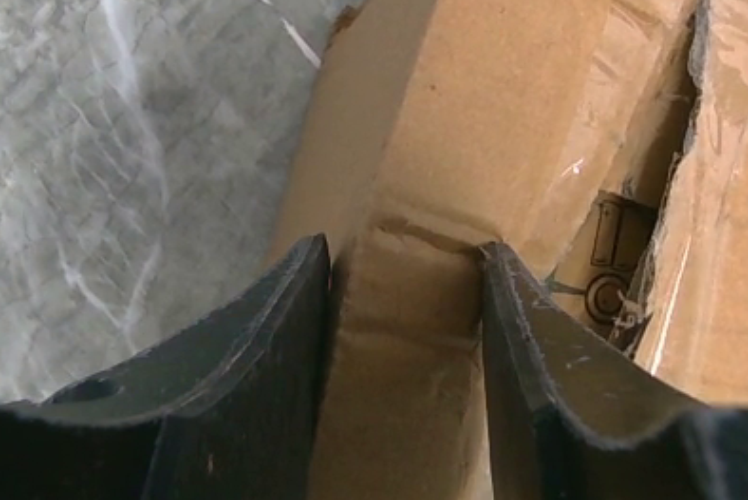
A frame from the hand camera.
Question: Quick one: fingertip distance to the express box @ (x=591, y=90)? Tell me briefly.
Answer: Approximately 51 millimeters.

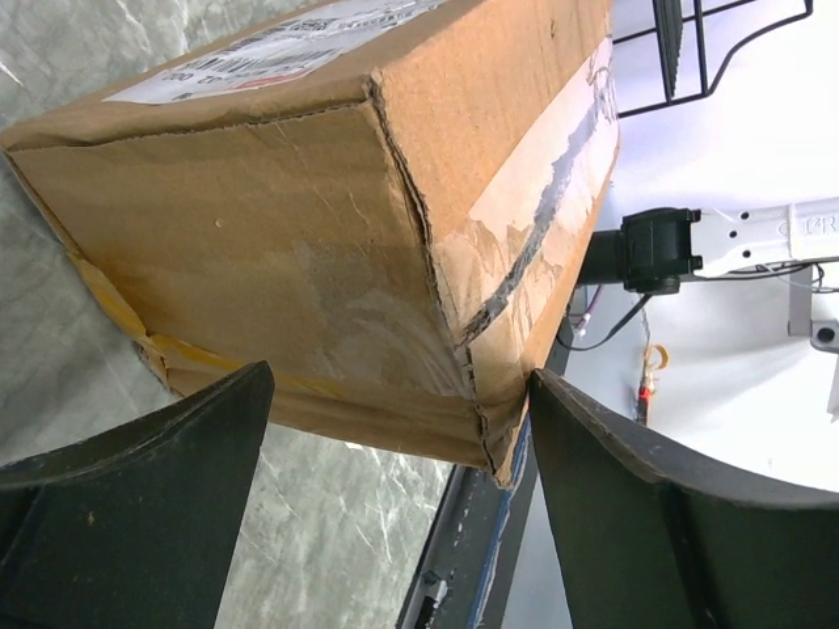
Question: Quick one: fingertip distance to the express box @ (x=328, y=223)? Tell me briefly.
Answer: Approximately 58 millimeters.

